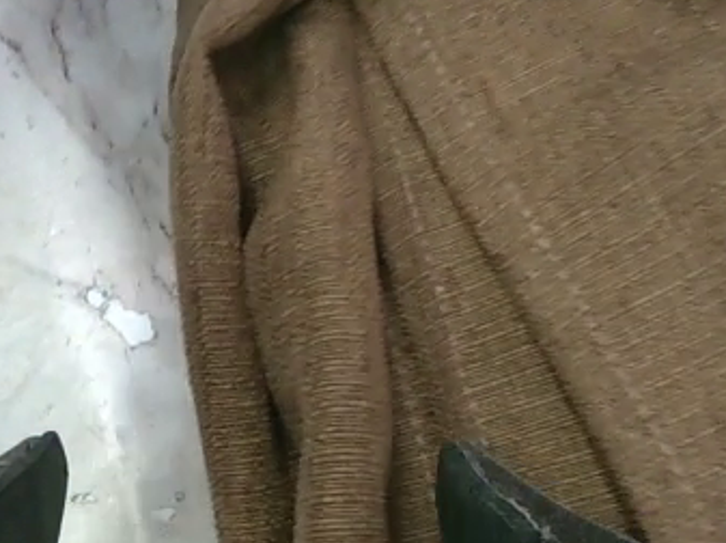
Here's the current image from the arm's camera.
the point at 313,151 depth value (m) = 0.154
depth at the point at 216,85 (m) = 0.156
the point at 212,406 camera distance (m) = 0.139
